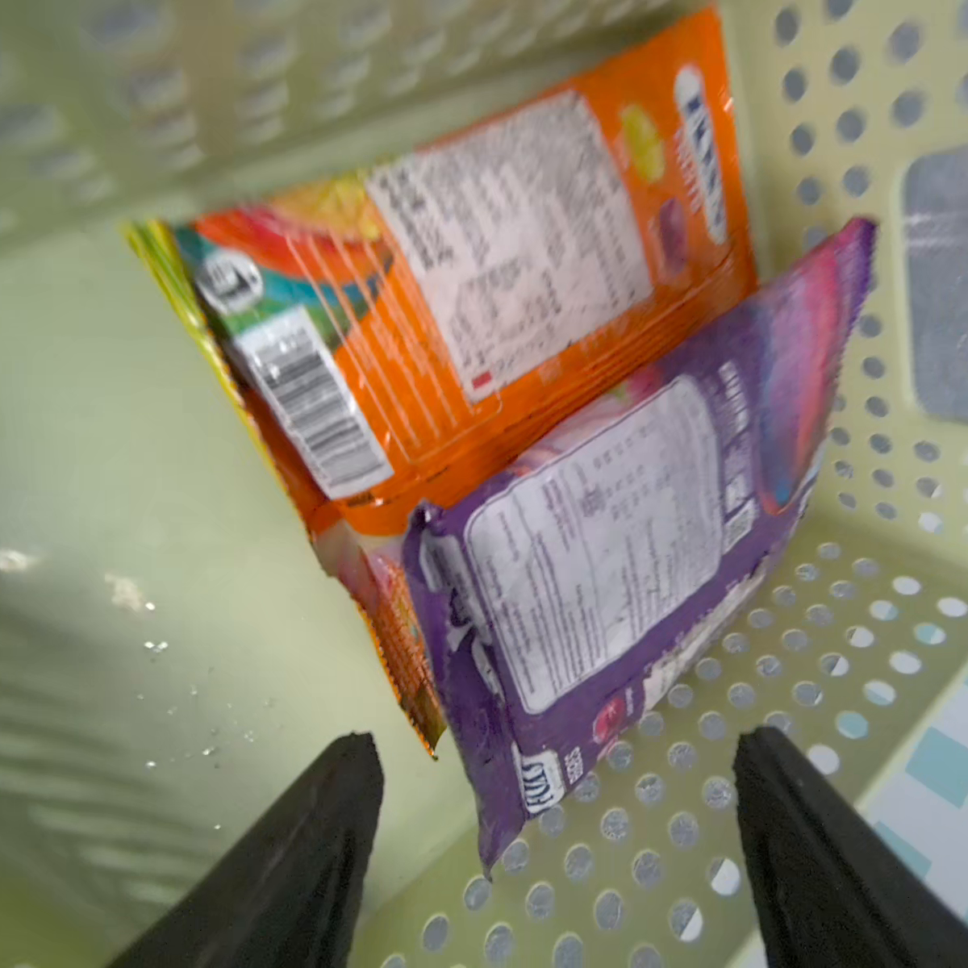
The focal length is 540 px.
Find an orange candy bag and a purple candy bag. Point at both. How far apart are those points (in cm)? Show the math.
Orange candy bag: pixel (437, 297), depth ≈ 11.1 cm
Purple candy bag: pixel (582, 573), depth ≈ 11.3 cm
Difference in the image plane ≈ 6.1 cm
Depth difference = 11.3 - 11.1 = 0.2 cm
Total distance = √(difference in the image plane² + depth difference²) = √(6.1² + 0.2²) = 6.1 cm
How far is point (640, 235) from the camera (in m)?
0.134
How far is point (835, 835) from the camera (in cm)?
6.8
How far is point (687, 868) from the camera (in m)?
0.161
